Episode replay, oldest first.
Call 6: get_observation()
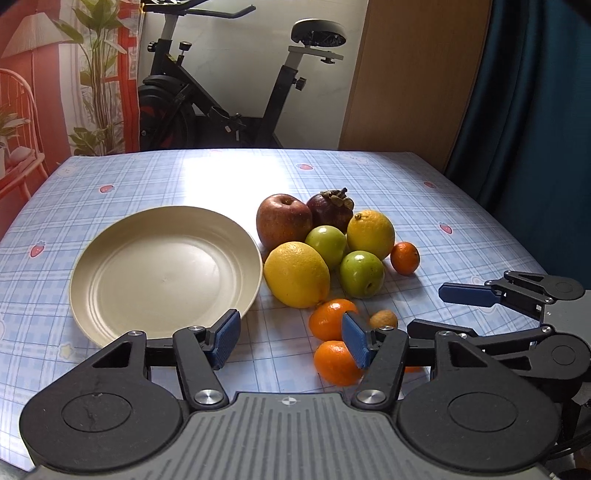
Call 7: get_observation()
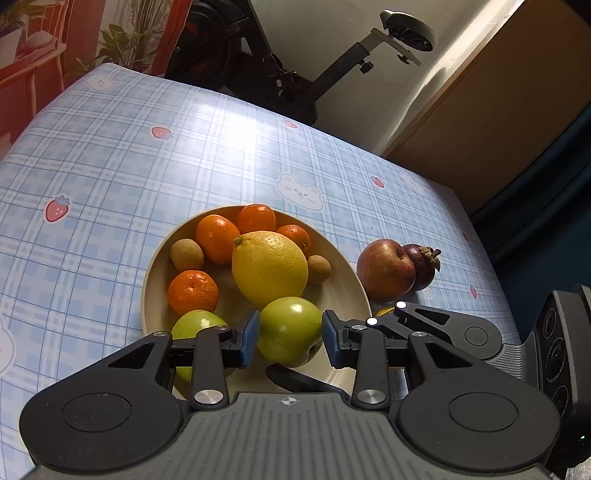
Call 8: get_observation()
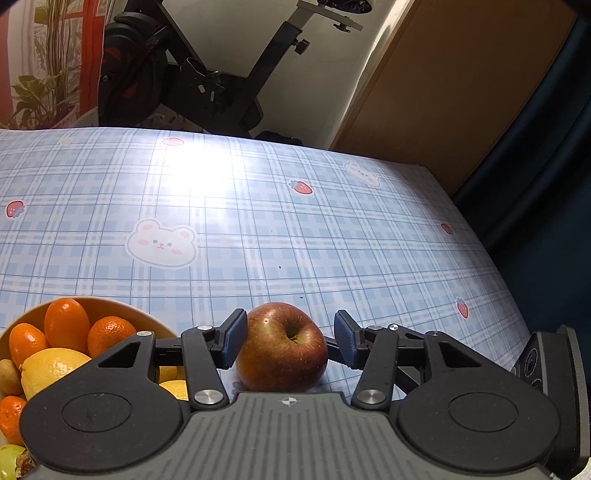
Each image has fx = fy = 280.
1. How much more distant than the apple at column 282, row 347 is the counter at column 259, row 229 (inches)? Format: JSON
{"result_in": 4.9}
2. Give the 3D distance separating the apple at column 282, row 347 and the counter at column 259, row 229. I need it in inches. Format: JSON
{"result_in": 5.9}
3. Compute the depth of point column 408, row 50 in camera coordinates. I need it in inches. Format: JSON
{"result_in": 15.1}
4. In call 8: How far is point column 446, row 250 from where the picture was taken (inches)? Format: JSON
{"result_in": 15.3}
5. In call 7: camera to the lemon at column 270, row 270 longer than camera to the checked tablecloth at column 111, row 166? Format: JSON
{"result": false}
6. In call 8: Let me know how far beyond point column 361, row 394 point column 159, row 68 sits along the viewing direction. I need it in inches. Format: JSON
{"result_in": 26.6}
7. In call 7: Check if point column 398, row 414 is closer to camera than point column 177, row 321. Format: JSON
{"result": true}
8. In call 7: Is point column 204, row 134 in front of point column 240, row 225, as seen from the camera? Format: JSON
{"result": false}
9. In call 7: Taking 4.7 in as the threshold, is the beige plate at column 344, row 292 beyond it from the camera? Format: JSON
{"result": true}
